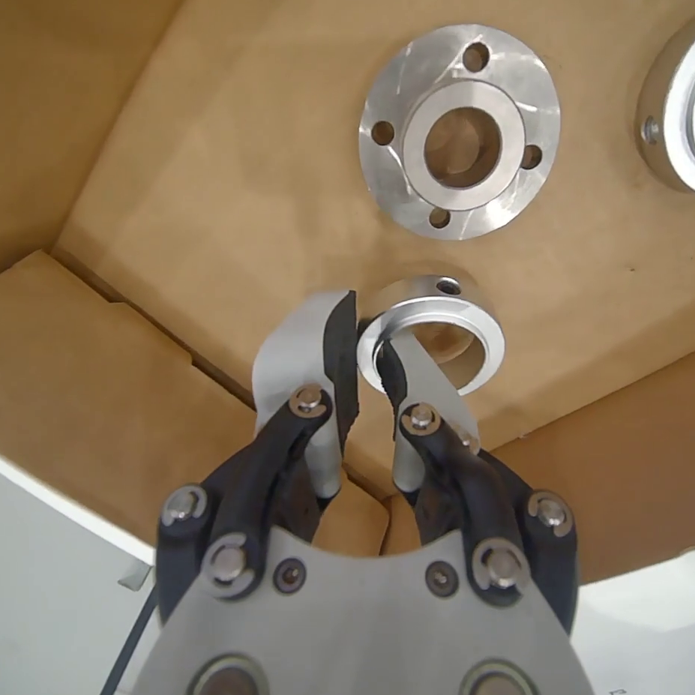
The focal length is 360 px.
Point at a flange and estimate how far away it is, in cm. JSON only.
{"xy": [471, 86], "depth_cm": 8.1}
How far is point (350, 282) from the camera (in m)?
0.135
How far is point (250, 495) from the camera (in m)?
0.068
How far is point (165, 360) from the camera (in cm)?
15.1
